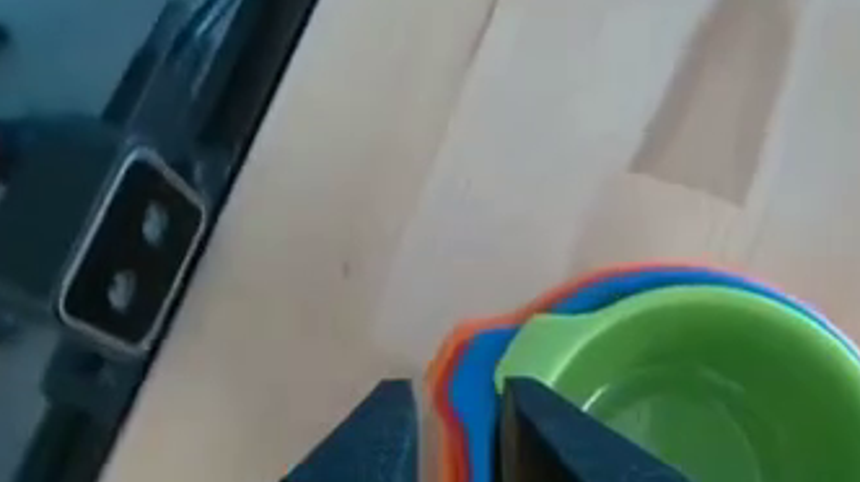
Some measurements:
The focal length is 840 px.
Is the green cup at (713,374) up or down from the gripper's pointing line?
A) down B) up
A
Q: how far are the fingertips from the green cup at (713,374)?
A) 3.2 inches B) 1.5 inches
A
